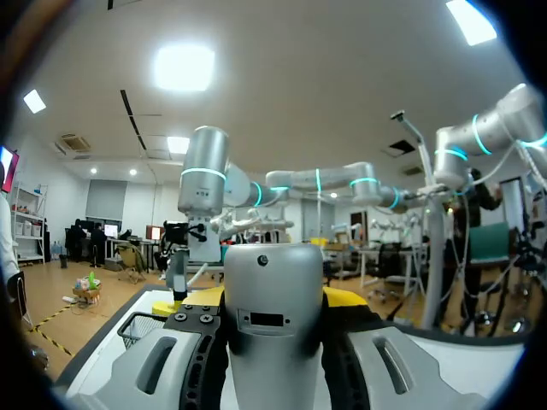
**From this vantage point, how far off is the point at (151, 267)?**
The depth is 361.8 cm.

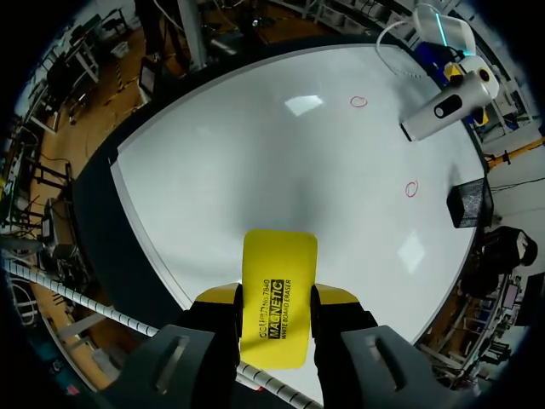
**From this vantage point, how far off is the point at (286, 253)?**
The depth is 10.1 cm.

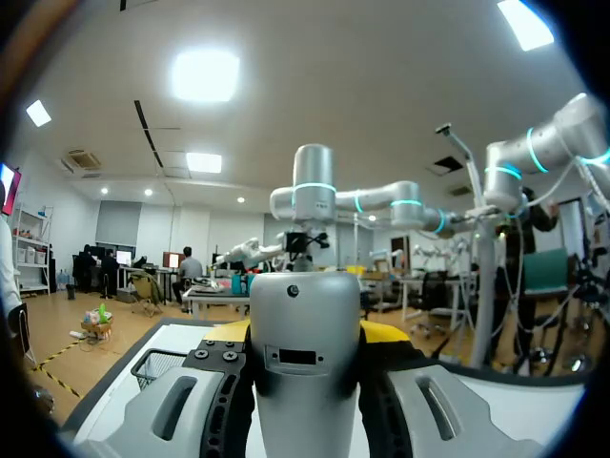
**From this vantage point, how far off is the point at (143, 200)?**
The depth is 395.3 cm.

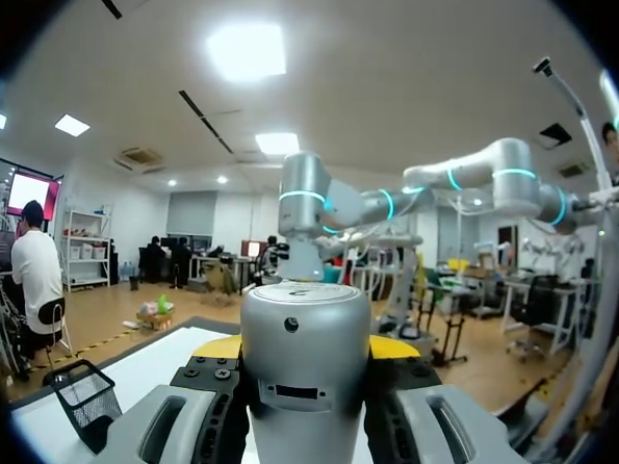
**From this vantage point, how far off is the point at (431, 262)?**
The depth is 403.3 cm.

